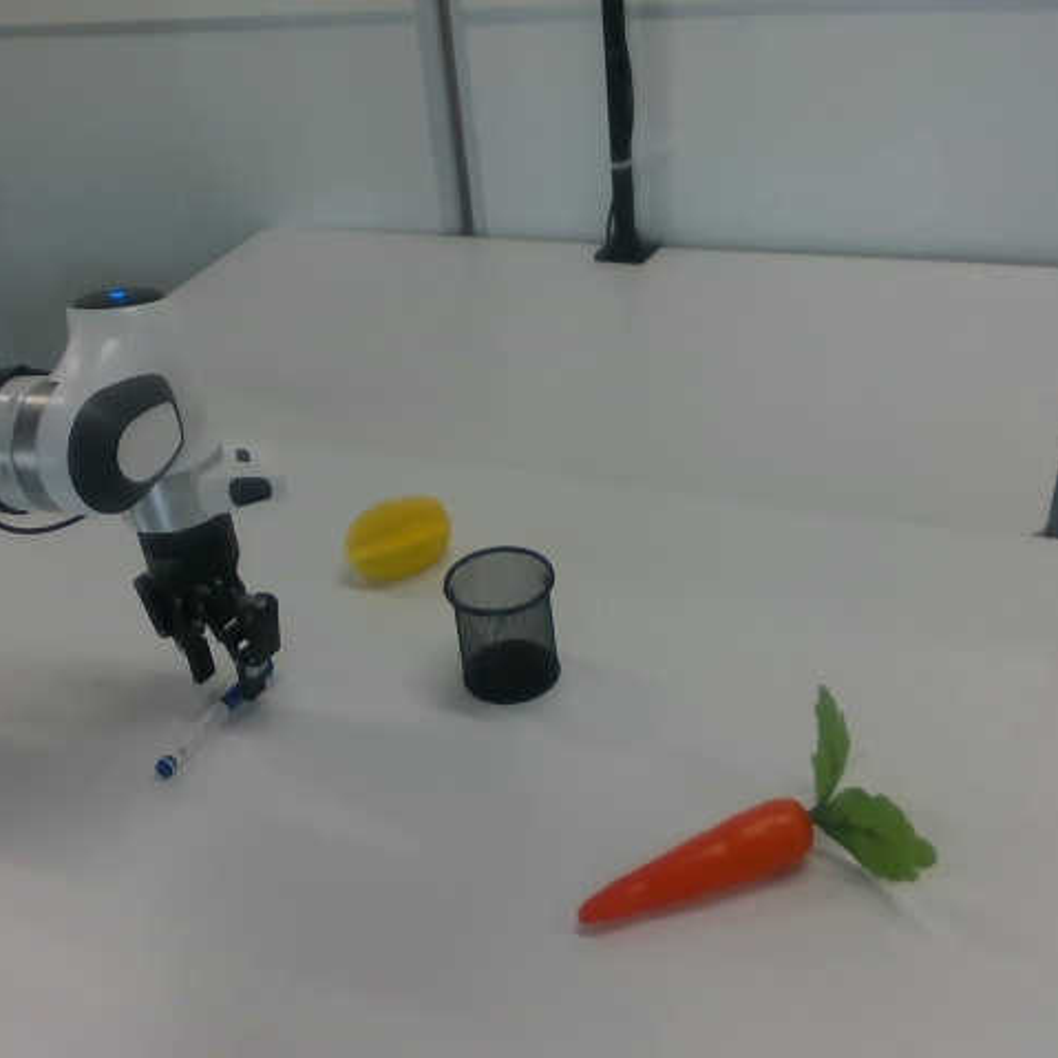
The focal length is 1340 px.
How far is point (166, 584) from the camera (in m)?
1.055
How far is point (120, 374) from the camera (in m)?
0.927
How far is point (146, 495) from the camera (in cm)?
100.4
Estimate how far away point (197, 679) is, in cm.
115.3
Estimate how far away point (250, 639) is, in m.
1.071
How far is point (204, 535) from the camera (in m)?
1.038
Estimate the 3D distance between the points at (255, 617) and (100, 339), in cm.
25.3
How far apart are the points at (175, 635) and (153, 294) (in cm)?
30.9
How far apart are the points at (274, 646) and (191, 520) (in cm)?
13.7
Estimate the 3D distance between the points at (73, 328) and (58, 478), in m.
0.117
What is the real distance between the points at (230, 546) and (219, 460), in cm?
7.6
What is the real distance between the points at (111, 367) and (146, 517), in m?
0.138
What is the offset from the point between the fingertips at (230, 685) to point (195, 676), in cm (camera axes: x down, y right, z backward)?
-0.7, -3.1, -0.5
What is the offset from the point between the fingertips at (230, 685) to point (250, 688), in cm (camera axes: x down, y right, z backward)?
-0.2, 2.1, 3.1
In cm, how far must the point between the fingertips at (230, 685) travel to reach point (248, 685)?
3.9
